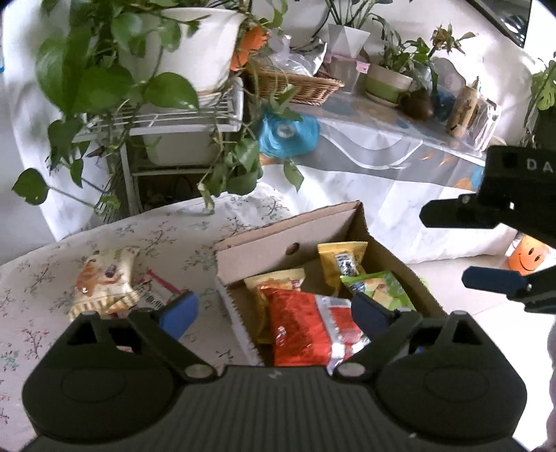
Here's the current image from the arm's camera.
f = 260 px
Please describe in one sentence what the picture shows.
A black two-fingered gripper is positioned over a table that holds an open cardboard box of colourful packets and some loose packets, with potted plants and a rack behind them.

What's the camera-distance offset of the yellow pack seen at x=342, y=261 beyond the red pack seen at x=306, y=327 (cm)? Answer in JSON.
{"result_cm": 9}

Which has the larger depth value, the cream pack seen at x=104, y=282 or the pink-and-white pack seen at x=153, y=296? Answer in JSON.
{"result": "pink-and-white pack"}

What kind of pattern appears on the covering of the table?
The light covering bears a repeated pattern of small dark printed motifs.

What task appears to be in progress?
Sorting packets into or out of a box.

